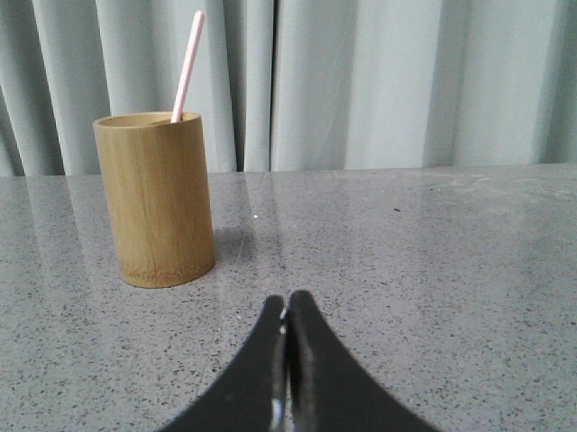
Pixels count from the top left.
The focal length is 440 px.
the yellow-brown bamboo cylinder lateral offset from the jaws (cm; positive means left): 10
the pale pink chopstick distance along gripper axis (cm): 30
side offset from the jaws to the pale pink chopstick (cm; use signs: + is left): 9
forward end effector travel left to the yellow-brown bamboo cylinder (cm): 21
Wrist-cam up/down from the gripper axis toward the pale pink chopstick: up
